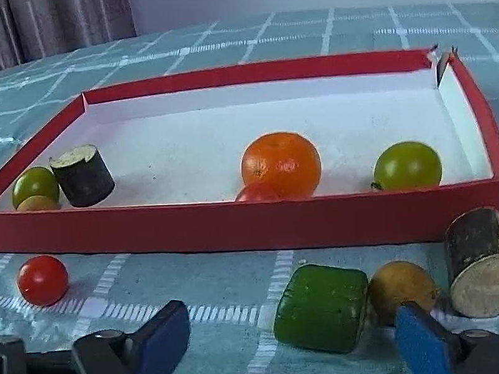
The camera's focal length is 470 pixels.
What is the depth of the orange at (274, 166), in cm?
25.3
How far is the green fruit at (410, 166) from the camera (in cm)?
23.5
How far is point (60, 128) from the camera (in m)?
0.357
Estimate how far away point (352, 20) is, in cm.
60.2
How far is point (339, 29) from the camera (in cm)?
56.6
